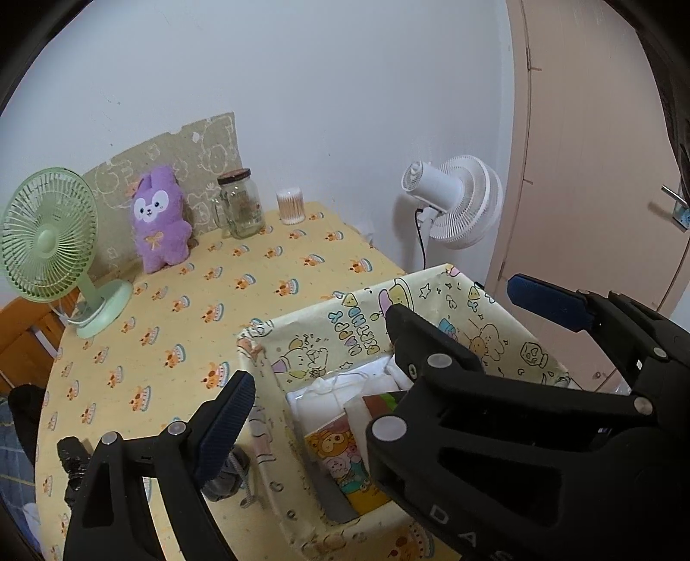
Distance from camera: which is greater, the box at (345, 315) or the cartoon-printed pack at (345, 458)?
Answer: The box.
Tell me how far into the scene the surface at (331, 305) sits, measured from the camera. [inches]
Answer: 8.0 inches.
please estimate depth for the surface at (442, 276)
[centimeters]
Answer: 23.6 centimeters.
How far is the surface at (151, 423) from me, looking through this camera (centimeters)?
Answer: 22.0 centimeters.
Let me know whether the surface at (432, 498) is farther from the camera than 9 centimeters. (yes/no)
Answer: No.
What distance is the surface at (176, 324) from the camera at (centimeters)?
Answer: 34.3 centimeters.
